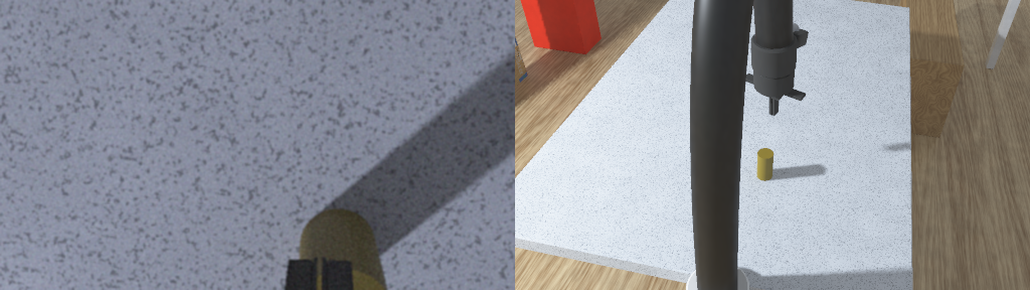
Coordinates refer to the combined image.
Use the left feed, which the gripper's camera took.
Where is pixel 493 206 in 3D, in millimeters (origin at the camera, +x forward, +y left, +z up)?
(226, -88, -23)

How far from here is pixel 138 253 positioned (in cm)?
24.2

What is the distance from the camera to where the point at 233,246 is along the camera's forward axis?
0.238 metres

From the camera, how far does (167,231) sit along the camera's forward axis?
0.785 feet

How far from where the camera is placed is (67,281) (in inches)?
9.75

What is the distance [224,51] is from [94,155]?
0.062 metres

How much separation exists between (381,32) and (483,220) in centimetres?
8.0

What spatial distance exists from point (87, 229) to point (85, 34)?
0.237 ft

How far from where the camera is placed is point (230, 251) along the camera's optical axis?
239mm

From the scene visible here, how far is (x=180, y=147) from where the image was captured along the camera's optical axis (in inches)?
9.11

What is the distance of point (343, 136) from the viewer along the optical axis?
22.5 cm

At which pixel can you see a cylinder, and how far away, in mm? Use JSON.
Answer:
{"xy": [356, 246], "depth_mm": 197}

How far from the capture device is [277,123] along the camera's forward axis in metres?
0.226

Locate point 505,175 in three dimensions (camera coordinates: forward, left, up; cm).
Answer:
(22.3, -9.1, -1.1)
